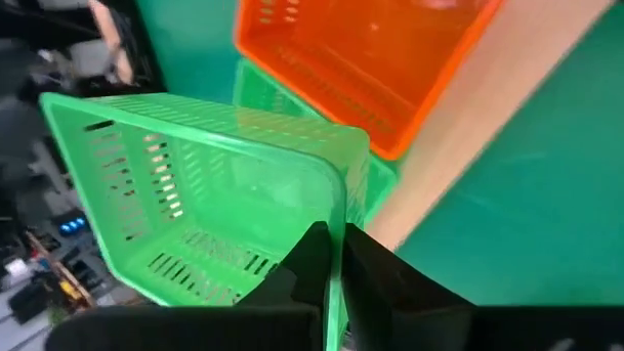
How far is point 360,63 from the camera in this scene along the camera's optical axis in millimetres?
278

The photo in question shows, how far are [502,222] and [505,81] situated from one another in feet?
0.482

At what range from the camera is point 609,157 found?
239mm

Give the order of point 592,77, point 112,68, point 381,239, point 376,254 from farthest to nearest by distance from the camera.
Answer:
point 112,68 > point 381,239 > point 592,77 > point 376,254

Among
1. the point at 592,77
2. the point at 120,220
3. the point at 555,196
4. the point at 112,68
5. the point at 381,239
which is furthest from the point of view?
the point at 112,68

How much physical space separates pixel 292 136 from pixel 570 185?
0.848ft

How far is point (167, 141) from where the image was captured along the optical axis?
194mm

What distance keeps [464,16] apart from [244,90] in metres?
0.178

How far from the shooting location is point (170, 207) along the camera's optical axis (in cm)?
20.7

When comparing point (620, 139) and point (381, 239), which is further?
point (381, 239)

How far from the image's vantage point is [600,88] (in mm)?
226

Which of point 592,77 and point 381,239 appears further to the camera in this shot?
point 381,239

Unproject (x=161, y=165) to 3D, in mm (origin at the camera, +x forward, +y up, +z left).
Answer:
(195, 6, 89)

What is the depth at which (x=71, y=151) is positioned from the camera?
15.6 cm

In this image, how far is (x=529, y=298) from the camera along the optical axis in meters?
0.328

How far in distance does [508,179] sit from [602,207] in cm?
6.6

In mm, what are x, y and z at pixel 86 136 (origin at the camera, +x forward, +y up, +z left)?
(160, 19, 110)

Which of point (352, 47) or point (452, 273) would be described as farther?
point (452, 273)

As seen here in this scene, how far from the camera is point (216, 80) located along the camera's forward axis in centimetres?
48.3

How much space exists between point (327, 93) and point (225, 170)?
102mm

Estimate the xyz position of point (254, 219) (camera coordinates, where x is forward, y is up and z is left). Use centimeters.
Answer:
(20.0, -2.7, 3.5)

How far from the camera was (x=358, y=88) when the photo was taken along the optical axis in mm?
267
